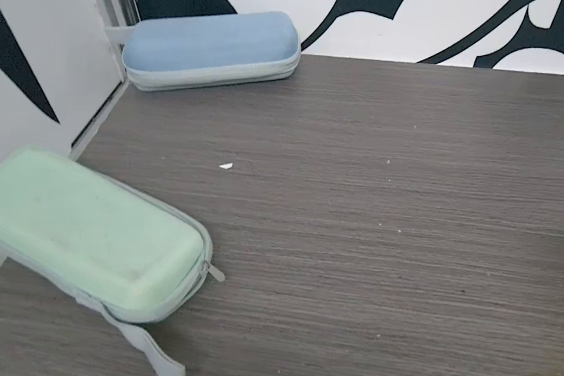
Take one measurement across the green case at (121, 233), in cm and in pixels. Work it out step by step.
Real size ≈ 7.7 cm
Edge pixels: (71, 296), (152, 197)
Size in the image = sqrt((152 - 71)^2 + (296 - 197)^2) = 128 px
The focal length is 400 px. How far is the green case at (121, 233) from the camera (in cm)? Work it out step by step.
Depth = focal length * real size / size in the image = 400 * 7.7 / 128 = 24.1 cm
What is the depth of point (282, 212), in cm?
32.0
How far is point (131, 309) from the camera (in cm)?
22.9
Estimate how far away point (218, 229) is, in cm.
31.1
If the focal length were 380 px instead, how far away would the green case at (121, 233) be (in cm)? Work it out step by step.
Depth = focal length * real size / size in the image = 380 * 7.7 / 128 = 22.9 cm
